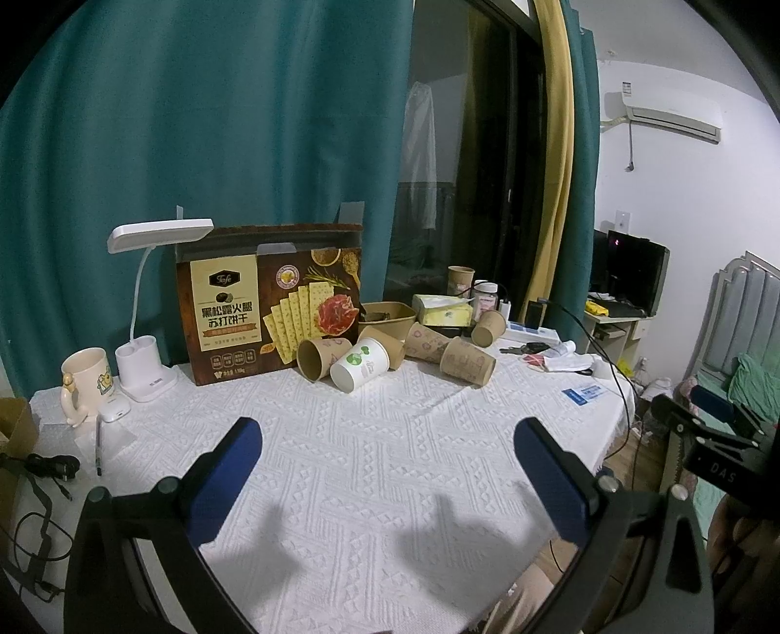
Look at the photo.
Estimate how far the white paper cup located at (366, 360) lies from the white desk lamp located at (145, 377) in the physical scene. (Unit: inches) Roughly is fine. Answer: Approximately 16 inches.
Give me a length estimate for the white paper cup located at (366, 360). (Unit: inches) Roughly is fine. Answer: Approximately 4 inches.
Teleop here, how wide is the white paper cup located at (366, 360) so I can set the jaws in inches? Roughly is fine. Answer: Approximately 2 inches.
Along the viewing direction, how far away is the white paper cup located at (366, 360) in inches? Roughly is fine. Answer: Approximately 19 inches.
How far is the cracker box located at (258, 291) from where the picture was taken in inches? Roughly is fine. Answer: Approximately 18 inches.
